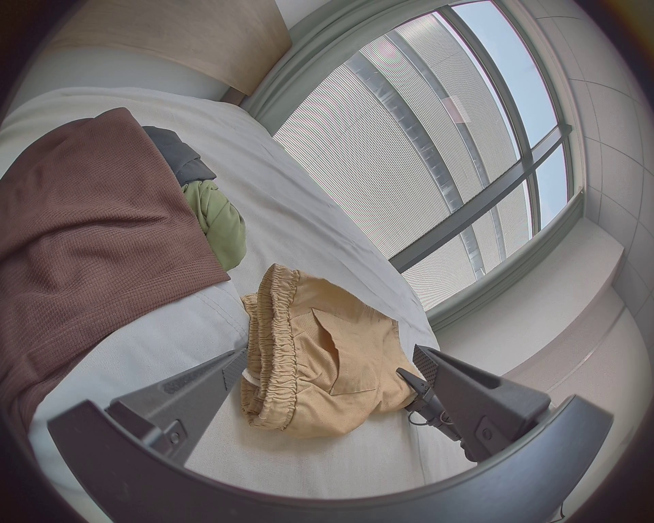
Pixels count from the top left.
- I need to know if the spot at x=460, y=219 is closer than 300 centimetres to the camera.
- Yep.
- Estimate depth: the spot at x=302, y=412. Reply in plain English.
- Close to 12.5 centimetres.
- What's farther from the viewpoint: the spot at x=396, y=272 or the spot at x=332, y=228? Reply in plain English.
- The spot at x=396, y=272 is further away.
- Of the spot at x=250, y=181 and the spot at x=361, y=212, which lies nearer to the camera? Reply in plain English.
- Going with the spot at x=250, y=181.
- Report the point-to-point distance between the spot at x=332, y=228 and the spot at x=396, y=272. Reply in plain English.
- Roughly 86.0 centimetres in a straight line.
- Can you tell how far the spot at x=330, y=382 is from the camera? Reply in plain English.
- About 16.5 centimetres.
